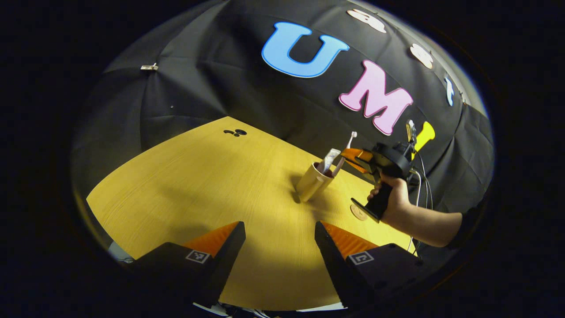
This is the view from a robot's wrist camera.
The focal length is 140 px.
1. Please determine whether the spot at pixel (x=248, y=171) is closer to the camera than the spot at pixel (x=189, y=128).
yes
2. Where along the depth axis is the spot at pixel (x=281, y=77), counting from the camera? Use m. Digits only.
0.487
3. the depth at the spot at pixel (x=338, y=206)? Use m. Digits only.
0.419
